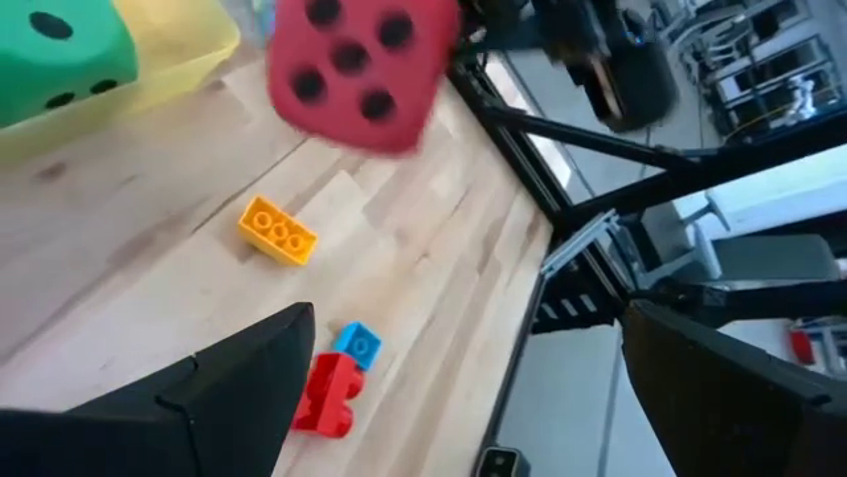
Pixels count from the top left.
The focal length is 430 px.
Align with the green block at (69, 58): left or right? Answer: I'd say left.
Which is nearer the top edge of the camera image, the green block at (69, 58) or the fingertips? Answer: The green block at (69, 58) is nearer the top of the camera image than the fingertips.
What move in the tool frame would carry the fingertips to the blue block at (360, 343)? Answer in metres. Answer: The TCP reaches the blue block at (360, 343) after a tool-frame translation of 0.070 metres to the left, 0.160 metres down and 0.232 metres forward.
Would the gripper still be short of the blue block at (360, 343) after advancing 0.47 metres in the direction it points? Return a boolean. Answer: False
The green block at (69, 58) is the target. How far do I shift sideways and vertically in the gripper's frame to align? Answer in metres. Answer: Move the gripper 0.203 metres to the left and 0.070 metres up.
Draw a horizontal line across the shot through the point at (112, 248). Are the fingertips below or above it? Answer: The fingertips appear below the point at (112, 248) in the shot.
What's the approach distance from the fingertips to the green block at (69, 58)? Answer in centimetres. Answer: Still 15.1 centimetres.
